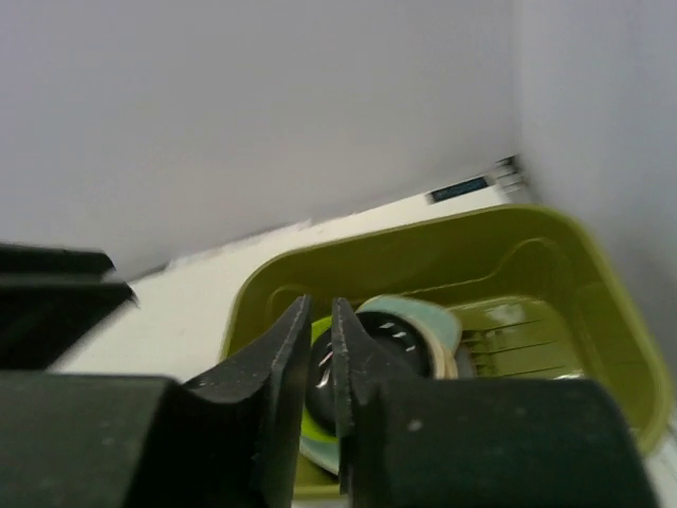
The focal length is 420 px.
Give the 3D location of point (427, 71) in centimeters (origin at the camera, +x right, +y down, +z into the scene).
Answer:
(13.8, -29.2, 63.7)

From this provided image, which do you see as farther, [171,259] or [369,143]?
[171,259]

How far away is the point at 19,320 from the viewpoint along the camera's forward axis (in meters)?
0.193

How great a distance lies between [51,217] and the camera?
776 millimetres

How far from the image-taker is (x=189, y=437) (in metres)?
0.044

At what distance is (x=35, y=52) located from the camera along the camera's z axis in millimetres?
575

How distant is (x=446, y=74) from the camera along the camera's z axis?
2.110 ft

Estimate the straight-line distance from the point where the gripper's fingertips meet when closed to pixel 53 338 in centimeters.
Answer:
14.7

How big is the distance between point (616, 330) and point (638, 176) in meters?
0.167

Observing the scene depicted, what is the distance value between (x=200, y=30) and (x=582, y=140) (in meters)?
0.524

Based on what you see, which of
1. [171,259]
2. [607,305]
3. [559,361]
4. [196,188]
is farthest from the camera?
[171,259]

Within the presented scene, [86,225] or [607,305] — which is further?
[86,225]

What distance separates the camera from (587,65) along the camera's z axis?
44.3cm

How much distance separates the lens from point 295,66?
61.7 cm

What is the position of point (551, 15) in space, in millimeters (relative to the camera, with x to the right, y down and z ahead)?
(254, -292, 488)

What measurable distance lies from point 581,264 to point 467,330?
6.49 inches

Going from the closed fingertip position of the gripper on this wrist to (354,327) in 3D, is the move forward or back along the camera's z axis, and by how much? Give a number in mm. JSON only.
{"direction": "back", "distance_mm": 38}

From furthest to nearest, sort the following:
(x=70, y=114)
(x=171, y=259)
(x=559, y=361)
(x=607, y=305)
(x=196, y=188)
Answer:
(x=171, y=259) > (x=196, y=188) > (x=70, y=114) > (x=559, y=361) > (x=607, y=305)

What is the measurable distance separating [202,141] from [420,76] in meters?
0.370

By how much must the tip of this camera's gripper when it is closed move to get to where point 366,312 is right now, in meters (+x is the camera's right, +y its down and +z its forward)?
(0.038, 0.044, 0.330)

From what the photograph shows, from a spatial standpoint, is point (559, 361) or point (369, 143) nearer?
point (559, 361)

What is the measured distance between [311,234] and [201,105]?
0.289 m

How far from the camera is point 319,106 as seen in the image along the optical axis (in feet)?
2.181

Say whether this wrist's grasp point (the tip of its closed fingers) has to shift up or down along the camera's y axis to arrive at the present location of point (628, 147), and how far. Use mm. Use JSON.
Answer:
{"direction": "up", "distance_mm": 130}

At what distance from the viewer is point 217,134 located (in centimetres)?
68.6

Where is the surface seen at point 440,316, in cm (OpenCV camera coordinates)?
(11.9, 6.6, 48.6)

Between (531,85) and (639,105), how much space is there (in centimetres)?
25.3
